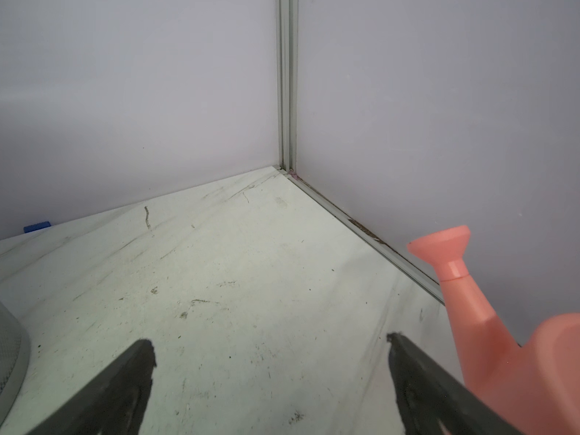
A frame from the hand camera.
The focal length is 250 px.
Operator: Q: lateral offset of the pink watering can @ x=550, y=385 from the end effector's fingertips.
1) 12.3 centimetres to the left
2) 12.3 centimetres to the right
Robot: 2) 12.3 centimetres to the right
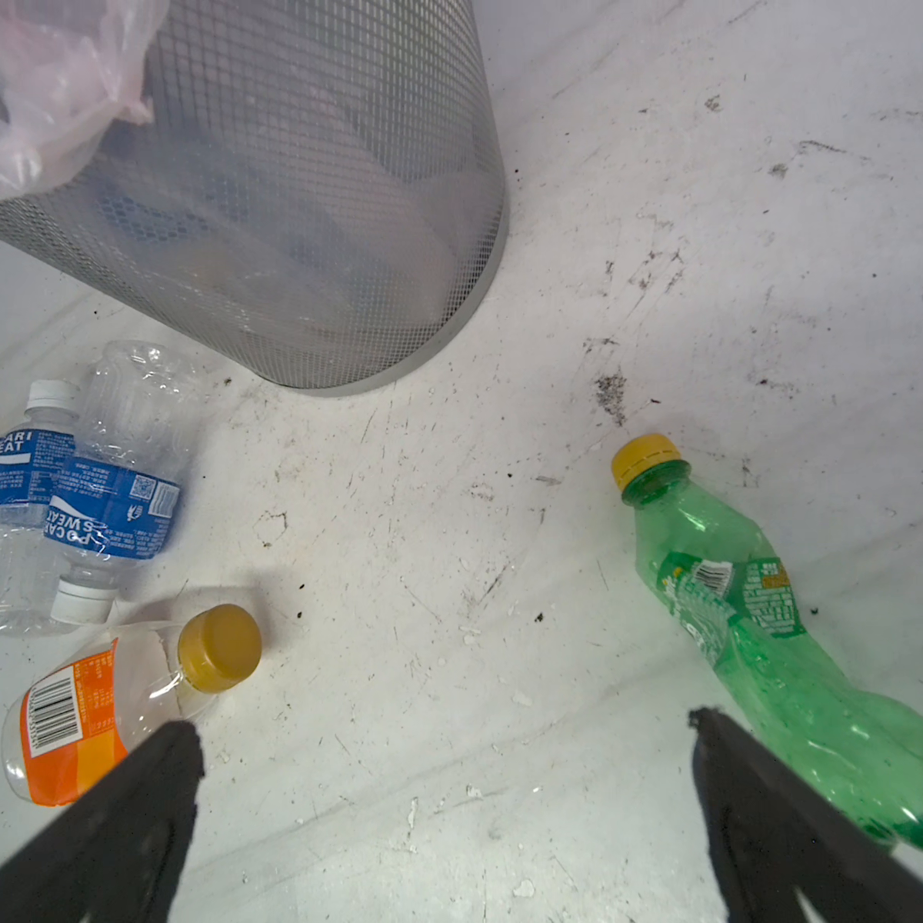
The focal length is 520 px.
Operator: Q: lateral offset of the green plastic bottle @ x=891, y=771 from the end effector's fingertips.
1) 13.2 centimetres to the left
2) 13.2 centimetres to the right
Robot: 2) 13.2 centimetres to the right
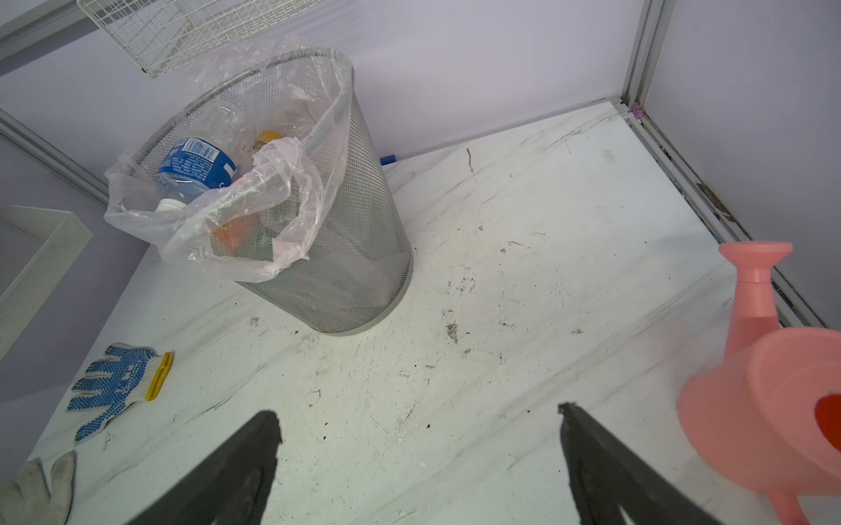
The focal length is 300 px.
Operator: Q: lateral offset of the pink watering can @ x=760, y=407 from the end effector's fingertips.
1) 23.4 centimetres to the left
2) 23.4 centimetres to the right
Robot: 2) 23.4 centimetres to the right
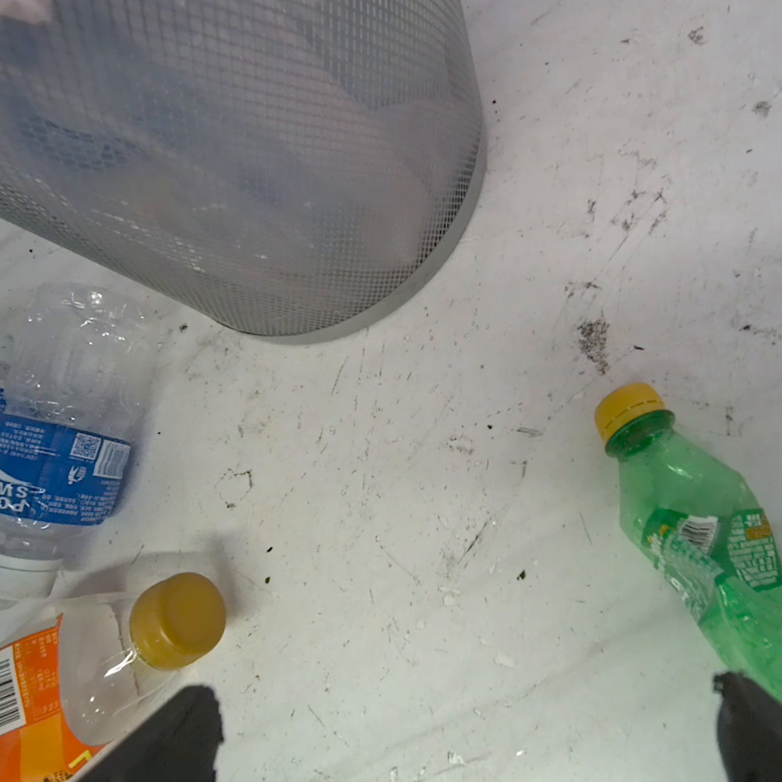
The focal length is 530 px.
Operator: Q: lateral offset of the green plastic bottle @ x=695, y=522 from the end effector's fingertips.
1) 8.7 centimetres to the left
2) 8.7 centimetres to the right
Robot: 2) 8.7 centimetres to the right
